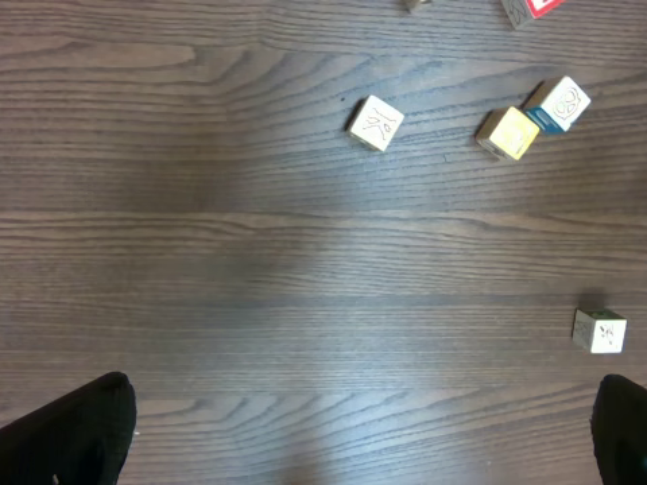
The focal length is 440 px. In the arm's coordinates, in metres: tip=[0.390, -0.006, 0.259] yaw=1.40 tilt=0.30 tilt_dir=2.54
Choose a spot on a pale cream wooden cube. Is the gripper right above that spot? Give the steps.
Pale cream wooden cube: at (378, 120)
Going straight down, the gripper lands at: (314, 224)
Offset right in the image ≈ 0.044 m
Offset up in the image ≈ 0.079 m
Image right, in the arm's axes = (cos(yaw), sin(yaw)) = (cos(1.40), sin(1.40)) = (0.170, 0.985)
Image up, in the arm's axes = (-sin(yaw), cos(yaw)) = (-0.985, 0.170)
Move = offset right × image right + offset up × image up = 0.044 × (0.170, 0.985) + 0.079 × (-0.985, 0.170) = (-0.070, 0.057) m
New position = tip + move = (0.390, -0.006) + (-0.070, 0.057) = (0.320, 0.051) m
Length of the move = √((-0.070)² + 0.057²) = 0.090 m
Lined up (within 0.02 m)? 0.090 ≥ 0.02, so no
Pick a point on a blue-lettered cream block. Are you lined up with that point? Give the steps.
Blue-lettered cream block: at (558, 103)
Going straight down, the gripper lands at: (314, 224)
Offset right in the image ≈ 0.181 m
Offset up in the image ≈ 0.095 m
Image right, in the arm's axes = (cos(yaw), sin(yaw)) = (cos(1.40), sin(1.40)) = (0.170, 0.985)
Image up, in the arm's axes = (-sin(yaw), cos(yaw)) = (-0.985, 0.170)
Move = offset right × image right + offset up × image up = 0.181 × (0.170, 0.985) + 0.095 × (-0.985, 0.170) = (-0.063, 0.194) m
New position = tip + move = (0.390, -0.006) + (-0.063, 0.194) = (0.327, 0.188) m
Length of the move = √((-0.063)² + 0.194²) = 0.204 m
Lined up (within 0.02 m)? 0.204 ≥ 0.02, so no
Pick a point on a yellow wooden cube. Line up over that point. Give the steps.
Yellow wooden cube: at (507, 135)
Going straight down, the gripper lands at: (314, 224)
Offset right in the image ≈ 0.143 m
Offset up in the image ≈ 0.071 m
Image right, in the arm's axes = (cos(yaw), sin(yaw)) = (cos(1.40), sin(1.40)) = (0.170, 0.985)
Image up, in the arm's axes = (-sin(yaw), cos(yaw)) = (-0.985, 0.170)
Move = offset right × image right + offset up × image up = 0.143 × (0.170, 0.985) + 0.071 × (-0.985, 0.170) = (-0.046, 0.153) m
New position = tip + move = (0.390, -0.006) + (-0.046, 0.153) = (0.344, 0.147) m
Length of the move = √((-0.046)² + 0.153²) = 0.160 m
Lined up before the move (within 0.02 m)? 0.160 ≥ 0.02, so no
